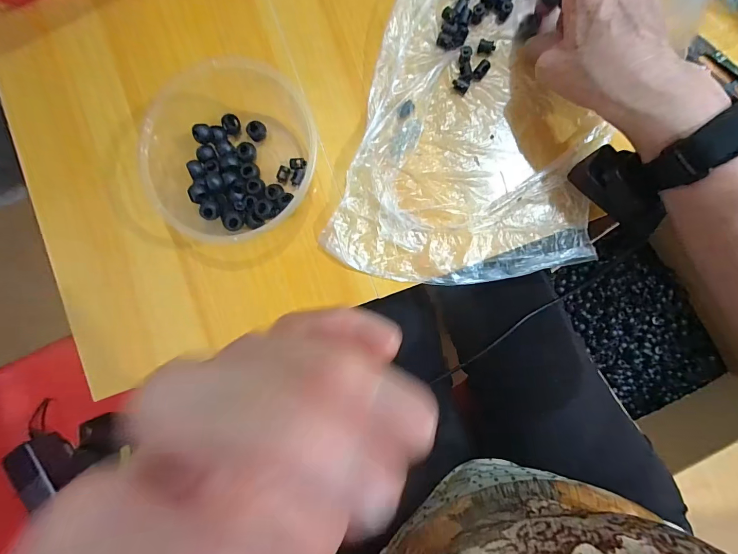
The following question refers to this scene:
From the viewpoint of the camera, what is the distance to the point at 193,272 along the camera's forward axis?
1.119 ft

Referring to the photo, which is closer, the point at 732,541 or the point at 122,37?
the point at 122,37

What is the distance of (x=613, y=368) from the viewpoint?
0.644 meters

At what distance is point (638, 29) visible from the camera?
8.56 inches

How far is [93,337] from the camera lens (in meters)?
0.342

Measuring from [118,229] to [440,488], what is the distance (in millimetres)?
416

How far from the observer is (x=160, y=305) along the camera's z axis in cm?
34.0

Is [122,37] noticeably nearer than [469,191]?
No

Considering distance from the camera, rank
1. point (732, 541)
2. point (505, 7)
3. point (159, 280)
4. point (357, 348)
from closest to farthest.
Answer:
point (357, 348) < point (505, 7) < point (159, 280) < point (732, 541)

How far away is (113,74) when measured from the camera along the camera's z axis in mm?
350

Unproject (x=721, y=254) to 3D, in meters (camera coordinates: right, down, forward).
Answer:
(0.217, -0.014, 0.218)

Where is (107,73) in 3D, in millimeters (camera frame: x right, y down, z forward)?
(-259, -202, 351)

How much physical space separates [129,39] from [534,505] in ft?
1.764

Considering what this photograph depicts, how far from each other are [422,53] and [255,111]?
157 millimetres

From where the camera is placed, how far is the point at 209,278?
337mm

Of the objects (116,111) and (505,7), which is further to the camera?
(116,111)

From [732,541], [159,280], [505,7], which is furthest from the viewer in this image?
[732,541]

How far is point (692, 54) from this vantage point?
29.0cm

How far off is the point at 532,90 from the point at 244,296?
314 mm

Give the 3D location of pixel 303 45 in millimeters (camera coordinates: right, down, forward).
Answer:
(-61, -215, 329)

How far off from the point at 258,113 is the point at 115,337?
0.252m

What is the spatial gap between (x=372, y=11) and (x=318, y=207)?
0.187m

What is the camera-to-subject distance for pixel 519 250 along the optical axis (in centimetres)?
30.1
